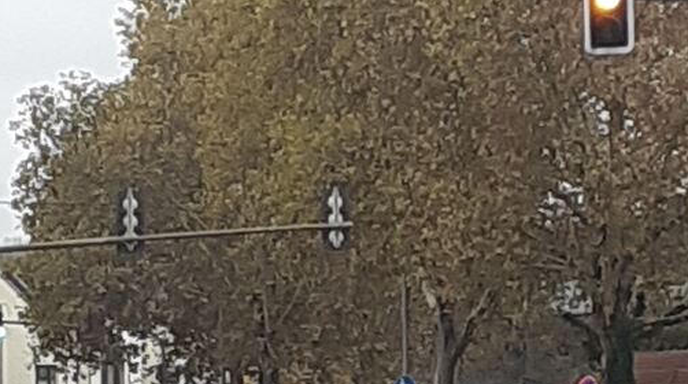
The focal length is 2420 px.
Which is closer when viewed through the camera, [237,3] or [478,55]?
[478,55]

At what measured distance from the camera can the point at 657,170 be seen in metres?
42.5

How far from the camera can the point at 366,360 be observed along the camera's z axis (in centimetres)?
6446

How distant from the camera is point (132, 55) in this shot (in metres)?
66.0

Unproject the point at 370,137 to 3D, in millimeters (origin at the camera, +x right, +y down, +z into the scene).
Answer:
(514, -1041, 46482)

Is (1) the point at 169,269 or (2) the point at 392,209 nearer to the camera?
(2) the point at 392,209

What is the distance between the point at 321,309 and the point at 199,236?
19888 millimetres

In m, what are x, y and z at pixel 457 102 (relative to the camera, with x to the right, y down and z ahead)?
(2.03, -1.61, 43.38)

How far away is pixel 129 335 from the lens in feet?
225

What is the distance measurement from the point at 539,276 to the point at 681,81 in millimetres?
6025

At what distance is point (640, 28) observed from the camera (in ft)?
138

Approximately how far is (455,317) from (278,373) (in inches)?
309

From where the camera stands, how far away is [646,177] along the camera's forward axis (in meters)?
42.1

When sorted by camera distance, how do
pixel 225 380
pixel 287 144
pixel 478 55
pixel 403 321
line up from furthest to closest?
pixel 225 380 → pixel 403 321 → pixel 287 144 → pixel 478 55

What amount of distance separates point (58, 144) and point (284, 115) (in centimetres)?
1896

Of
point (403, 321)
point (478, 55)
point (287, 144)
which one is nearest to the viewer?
point (478, 55)

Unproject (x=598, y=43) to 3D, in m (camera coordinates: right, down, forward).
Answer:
(1.96, -1.15, 18.69)

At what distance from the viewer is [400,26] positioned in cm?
4446

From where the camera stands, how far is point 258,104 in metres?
53.1

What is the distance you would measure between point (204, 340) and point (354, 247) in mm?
18245

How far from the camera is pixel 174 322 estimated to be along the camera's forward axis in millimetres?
65315

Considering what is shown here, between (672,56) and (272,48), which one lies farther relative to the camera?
(272,48)

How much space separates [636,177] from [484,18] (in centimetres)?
383
